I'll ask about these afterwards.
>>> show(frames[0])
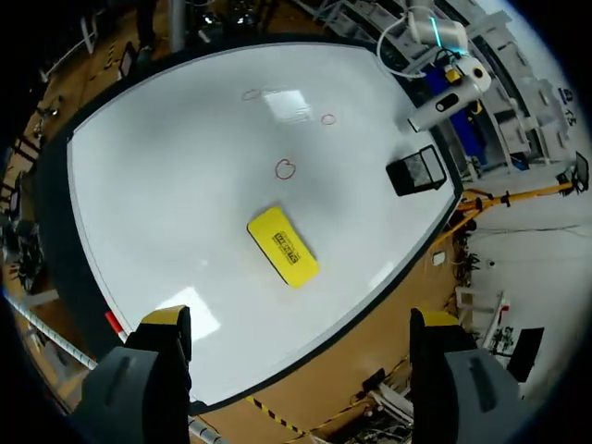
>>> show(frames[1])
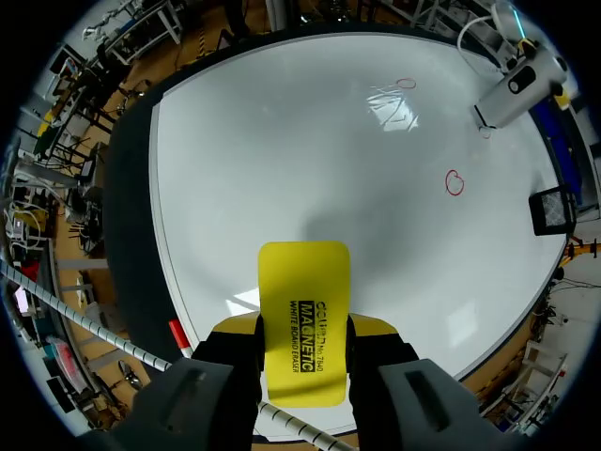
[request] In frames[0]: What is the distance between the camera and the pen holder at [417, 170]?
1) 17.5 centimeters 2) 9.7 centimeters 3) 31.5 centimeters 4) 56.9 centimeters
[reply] 3
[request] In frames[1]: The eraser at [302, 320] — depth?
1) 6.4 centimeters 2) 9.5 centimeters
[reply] 2
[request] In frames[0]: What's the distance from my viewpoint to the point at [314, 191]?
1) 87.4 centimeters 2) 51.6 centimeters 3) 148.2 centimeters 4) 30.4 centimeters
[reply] 4
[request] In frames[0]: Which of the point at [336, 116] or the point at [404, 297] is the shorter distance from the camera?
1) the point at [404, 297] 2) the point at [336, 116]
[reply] 2
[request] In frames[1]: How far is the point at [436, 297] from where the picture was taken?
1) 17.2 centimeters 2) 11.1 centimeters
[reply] 1
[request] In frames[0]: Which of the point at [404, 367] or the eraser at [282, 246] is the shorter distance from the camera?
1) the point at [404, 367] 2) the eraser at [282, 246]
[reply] 2
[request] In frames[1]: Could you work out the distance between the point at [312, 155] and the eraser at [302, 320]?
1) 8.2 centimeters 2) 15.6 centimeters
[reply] 2
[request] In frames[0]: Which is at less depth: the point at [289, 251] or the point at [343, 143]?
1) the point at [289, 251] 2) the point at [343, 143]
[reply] 1
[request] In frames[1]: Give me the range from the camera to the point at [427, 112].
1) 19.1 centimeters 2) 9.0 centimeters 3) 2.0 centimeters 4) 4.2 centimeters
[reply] 1
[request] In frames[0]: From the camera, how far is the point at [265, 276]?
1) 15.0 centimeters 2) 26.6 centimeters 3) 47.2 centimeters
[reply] 2
